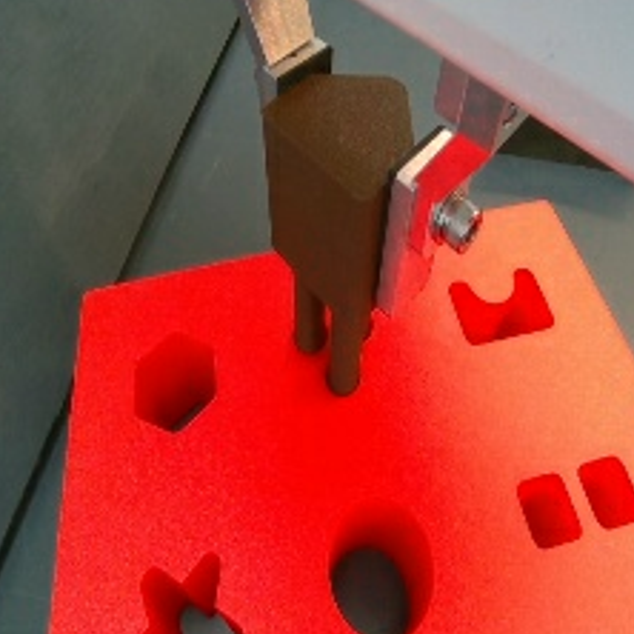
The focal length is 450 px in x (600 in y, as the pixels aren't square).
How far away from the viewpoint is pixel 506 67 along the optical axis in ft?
0.232

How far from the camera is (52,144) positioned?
0.244m

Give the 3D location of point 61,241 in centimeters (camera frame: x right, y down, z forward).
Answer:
(-13.7, -3.0, 23.8)

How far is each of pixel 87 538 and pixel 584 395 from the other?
0.618 feet

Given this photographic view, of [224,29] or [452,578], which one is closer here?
[452,578]

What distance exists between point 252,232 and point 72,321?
11.0cm

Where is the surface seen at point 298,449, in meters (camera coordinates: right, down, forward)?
(-0.007, 0.037, 0.167)

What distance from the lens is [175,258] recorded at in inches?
10.83

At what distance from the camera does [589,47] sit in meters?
0.062

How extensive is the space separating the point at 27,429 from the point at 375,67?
0.312 m

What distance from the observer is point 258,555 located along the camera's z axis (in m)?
0.152

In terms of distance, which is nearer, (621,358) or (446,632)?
(446,632)

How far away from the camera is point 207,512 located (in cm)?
15.6

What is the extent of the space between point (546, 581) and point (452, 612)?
33 mm

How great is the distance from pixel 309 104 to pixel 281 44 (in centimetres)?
1.6

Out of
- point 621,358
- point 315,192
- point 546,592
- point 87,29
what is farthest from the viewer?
point 87,29

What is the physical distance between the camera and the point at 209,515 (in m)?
0.155

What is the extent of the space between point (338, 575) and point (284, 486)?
49 millimetres

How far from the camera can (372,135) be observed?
12.2 centimetres

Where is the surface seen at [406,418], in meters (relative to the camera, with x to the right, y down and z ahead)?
(0.034, 0.029, 0.170)

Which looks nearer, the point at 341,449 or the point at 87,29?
the point at 341,449

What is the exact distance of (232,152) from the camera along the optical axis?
319 millimetres

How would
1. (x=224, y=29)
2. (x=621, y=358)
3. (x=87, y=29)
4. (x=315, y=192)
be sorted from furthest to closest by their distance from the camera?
(x=224, y=29) → (x=87, y=29) → (x=621, y=358) → (x=315, y=192)
